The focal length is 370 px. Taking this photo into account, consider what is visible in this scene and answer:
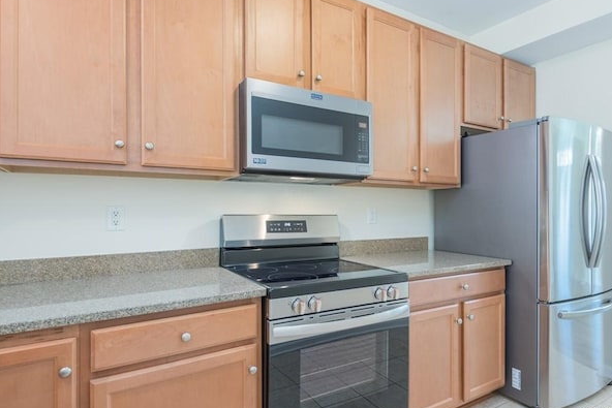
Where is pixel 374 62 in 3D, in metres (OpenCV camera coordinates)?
(0.39, -0.81, 2.09)

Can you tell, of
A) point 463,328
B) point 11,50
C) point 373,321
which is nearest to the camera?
point 11,50

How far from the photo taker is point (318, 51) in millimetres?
1910

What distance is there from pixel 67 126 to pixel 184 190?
605 mm

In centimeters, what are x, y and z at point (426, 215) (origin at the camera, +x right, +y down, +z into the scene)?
(91, 9, 274)

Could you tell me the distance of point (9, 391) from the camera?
41.5 inches

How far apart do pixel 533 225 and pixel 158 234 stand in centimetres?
203

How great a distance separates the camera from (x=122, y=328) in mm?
1178

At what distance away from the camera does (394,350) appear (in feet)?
5.59

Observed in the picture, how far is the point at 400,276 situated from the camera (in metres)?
1.71

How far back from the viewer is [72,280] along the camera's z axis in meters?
1.58

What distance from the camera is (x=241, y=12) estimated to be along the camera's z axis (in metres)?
1.73

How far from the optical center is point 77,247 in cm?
164

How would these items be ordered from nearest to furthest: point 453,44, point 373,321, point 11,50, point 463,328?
point 11,50, point 373,321, point 463,328, point 453,44

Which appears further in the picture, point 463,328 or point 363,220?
point 363,220

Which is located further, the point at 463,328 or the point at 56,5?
the point at 463,328

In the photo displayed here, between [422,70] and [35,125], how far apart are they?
6.61ft

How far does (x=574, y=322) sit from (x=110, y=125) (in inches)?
102

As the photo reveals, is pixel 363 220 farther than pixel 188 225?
Yes

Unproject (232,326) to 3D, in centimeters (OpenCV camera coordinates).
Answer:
(-27, 45, 135)

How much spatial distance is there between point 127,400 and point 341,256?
141cm

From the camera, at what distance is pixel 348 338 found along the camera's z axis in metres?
1.57

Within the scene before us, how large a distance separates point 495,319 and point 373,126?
1345 mm
